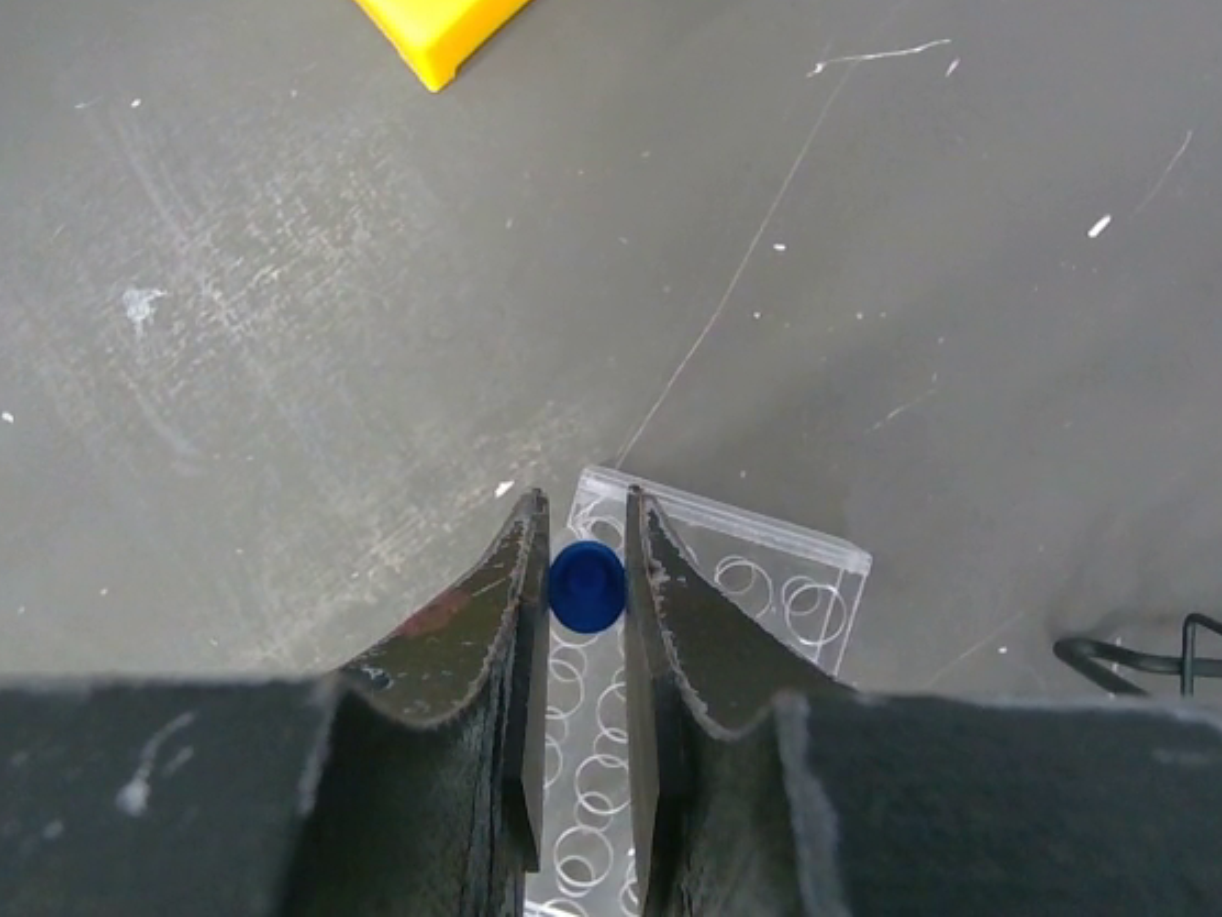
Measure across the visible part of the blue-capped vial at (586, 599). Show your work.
True span ≈ 1.4 cm
Edge pixels: (586, 542), (586, 632)
Apparent span = 632 - 542 = 90 px
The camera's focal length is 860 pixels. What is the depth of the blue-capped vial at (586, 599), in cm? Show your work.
Distance = focal length * true span / apparent span = 860 * 1.4 / 90 = 13.4 cm
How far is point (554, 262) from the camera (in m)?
0.255
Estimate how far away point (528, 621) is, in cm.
9.4
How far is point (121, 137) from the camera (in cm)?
26.9
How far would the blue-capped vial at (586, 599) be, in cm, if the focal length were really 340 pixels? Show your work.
Distance = focal length * true span / apparent span = 340 * 1.4 / 90 = 5.3 cm
